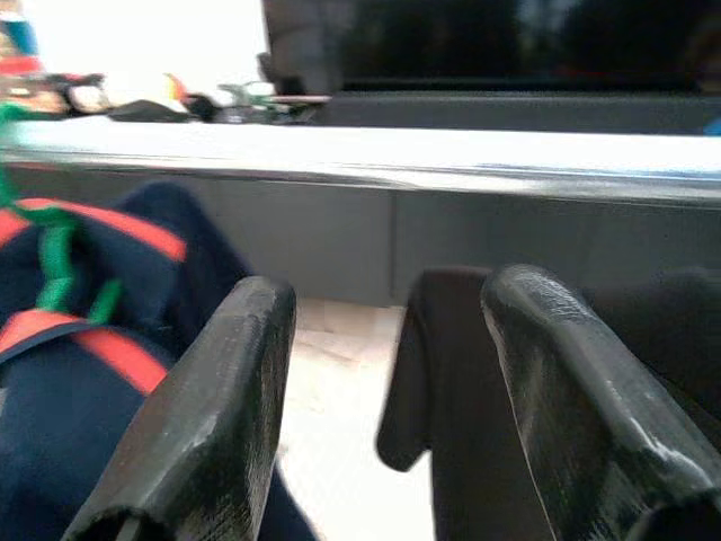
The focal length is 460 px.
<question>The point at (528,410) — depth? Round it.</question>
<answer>8 cm</answer>
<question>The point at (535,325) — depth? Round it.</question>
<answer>8 cm</answer>
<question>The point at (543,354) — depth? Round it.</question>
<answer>7 cm</answer>
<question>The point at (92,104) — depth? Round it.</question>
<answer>114 cm</answer>
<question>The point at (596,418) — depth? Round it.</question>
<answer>6 cm</answer>
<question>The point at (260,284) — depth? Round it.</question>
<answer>9 cm</answer>
